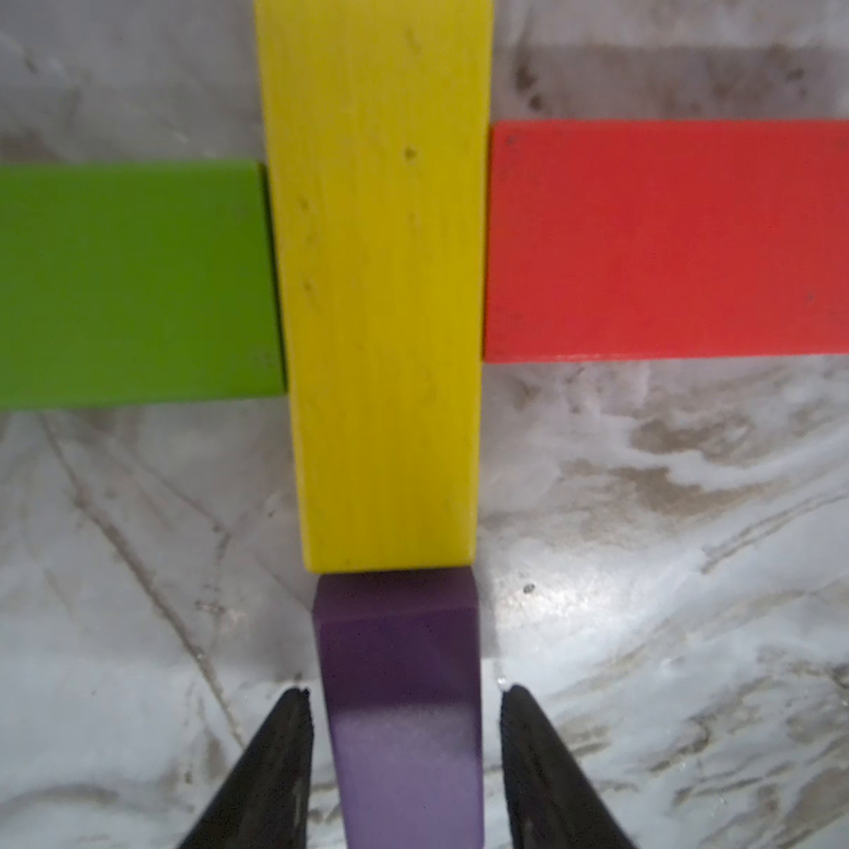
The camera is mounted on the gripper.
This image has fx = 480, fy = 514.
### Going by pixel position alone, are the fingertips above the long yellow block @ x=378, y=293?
no

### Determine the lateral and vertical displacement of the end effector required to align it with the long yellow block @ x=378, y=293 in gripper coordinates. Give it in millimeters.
4 mm to the left, then 75 mm up

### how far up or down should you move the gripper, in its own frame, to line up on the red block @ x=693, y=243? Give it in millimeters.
81 mm up

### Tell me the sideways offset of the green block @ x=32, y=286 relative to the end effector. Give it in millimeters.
50 mm to the left

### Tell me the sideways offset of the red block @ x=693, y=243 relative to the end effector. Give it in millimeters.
39 mm to the right

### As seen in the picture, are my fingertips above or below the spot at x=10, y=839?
above

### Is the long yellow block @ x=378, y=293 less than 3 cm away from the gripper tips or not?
no

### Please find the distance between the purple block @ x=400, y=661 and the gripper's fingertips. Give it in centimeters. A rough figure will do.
2 cm

